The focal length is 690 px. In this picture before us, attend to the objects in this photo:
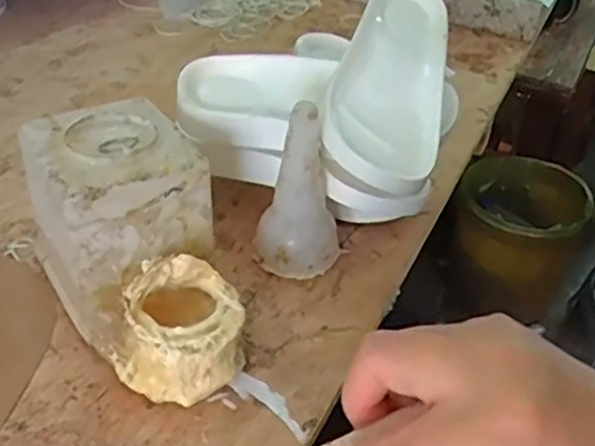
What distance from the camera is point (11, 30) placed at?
2.961 feet

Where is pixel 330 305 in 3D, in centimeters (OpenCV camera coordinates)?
(2.6, 6.4, 53.8)

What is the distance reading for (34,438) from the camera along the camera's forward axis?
1.420 feet

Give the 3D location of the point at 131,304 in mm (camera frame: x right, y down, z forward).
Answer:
(-109, 54, 457)

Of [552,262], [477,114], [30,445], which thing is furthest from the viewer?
[552,262]

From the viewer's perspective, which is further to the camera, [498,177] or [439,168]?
[498,177]

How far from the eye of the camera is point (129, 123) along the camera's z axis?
50.7 centimetres

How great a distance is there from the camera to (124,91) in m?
0.796

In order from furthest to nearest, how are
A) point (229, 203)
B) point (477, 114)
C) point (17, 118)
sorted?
point (477, 114), point (17, 118), point (229, 203)

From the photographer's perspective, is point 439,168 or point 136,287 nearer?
point 136,287

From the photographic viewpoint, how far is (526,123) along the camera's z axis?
1496mm

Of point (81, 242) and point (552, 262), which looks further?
point (552, 262)

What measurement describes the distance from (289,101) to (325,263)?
13.7 cm

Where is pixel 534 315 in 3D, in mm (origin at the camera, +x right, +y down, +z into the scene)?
(524, 205, 1502)

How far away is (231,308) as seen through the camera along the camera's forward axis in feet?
1.518

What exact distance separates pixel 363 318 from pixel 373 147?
133mm

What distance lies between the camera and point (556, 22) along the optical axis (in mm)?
1567

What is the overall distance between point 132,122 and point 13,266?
0.155 metres

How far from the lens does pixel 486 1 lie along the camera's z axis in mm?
983

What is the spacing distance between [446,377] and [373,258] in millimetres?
339

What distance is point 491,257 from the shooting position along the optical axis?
1408 millimetres

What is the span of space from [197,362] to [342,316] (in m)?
0.135

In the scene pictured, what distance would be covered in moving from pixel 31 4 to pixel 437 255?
98.2 centimetres
